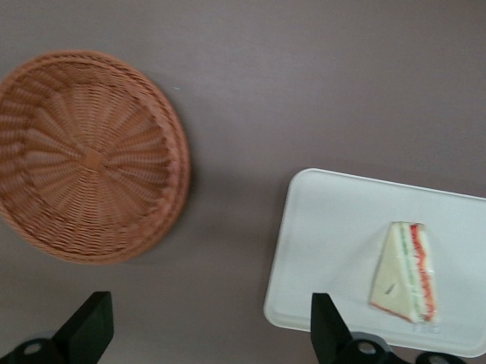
What is the distance between the camera and the sandwich at (406, 273)?
Roughly 476 mm.
What is the Euclidean distance between the cream tray at (325, 235) and the reddish-brown wicker basket at (80, 152)?
Roughly 389 mm.
how long is the sandwich at (406, 273)
Roughly 143 mm.
How about the sandwich at (406, 273), does it exceed 200 mm across? (Y/N)
N.
What's the depth to the cream tray at (325, 235)?
Roughly 526 mm.
